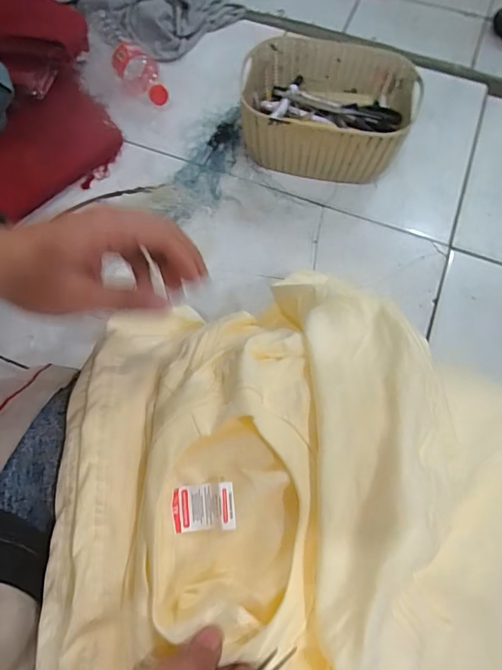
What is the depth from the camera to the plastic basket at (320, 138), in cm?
69.2
